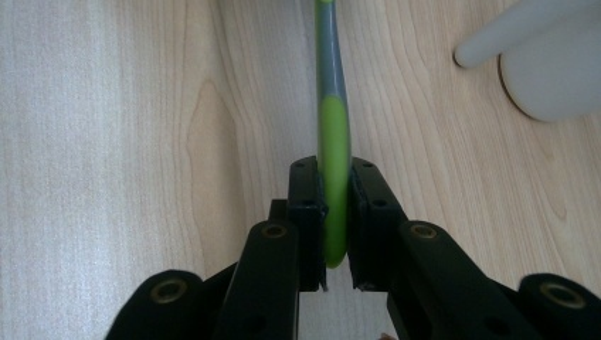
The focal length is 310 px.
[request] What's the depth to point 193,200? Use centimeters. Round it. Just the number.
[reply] 13
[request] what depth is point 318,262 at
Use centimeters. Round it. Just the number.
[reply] 8
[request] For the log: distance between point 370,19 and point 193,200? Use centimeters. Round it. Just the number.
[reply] 14
